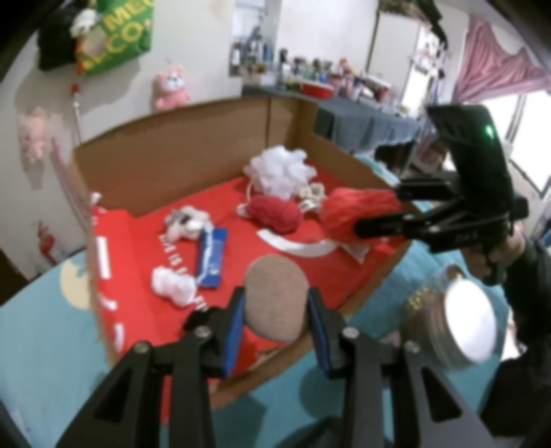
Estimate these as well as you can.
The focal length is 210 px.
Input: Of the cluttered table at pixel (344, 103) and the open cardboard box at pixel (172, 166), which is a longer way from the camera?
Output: cluttered table
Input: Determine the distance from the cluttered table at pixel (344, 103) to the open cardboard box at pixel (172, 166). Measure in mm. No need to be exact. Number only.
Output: 1002
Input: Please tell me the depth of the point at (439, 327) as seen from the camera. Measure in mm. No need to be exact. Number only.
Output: 82
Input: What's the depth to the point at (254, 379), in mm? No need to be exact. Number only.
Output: 131
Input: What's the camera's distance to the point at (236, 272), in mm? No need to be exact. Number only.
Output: 225
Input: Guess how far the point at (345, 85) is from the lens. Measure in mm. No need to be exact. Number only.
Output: 1045
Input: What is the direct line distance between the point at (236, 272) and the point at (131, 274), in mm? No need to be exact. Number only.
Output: 117
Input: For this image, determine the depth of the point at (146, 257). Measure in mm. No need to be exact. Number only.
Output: 216
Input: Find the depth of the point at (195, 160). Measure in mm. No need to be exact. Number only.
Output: 269
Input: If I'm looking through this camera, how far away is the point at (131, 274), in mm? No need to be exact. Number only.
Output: 183
